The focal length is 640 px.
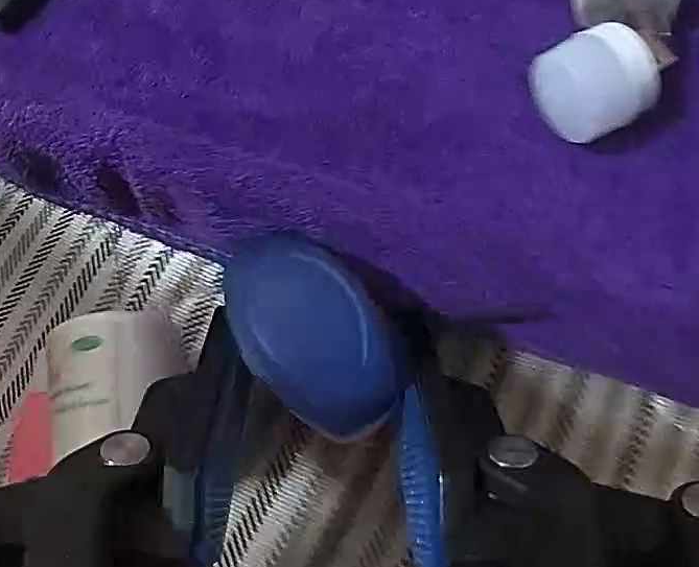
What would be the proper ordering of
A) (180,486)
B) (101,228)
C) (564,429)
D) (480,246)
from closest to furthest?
(180,486)
(480,246)
(564,429)
(101,228)

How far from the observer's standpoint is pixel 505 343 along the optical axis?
0.400 ft

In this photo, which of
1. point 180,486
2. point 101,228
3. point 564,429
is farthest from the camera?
point 101,228

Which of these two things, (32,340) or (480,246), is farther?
(32,340)

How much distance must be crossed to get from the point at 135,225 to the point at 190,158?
0.128 ft

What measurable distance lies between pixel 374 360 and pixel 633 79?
3.24 inches

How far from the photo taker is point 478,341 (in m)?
0.130

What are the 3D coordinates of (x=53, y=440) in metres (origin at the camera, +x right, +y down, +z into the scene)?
(-0.054, 0.031, 0.108)

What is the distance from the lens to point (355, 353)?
0.325 ft

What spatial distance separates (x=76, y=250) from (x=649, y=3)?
0.518 ft

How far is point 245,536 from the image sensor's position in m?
0.120

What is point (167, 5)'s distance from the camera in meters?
0.174

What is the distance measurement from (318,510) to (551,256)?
0.065 metres

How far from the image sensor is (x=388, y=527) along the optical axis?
0.118 metres

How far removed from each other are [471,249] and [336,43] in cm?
8.8

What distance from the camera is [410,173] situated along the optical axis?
14.3 cm

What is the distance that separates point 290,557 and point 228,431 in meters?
0.040

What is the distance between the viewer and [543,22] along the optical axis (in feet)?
0.516

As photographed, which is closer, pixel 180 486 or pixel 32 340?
pixel 180 486

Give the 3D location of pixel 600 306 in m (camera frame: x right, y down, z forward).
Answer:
(0.039, 0.005, 0.096)

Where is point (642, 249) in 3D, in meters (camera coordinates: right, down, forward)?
(0.063, -0.005, 0.129)

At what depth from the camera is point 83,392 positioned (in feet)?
0.349

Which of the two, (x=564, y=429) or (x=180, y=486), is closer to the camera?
(x=180, y=486)
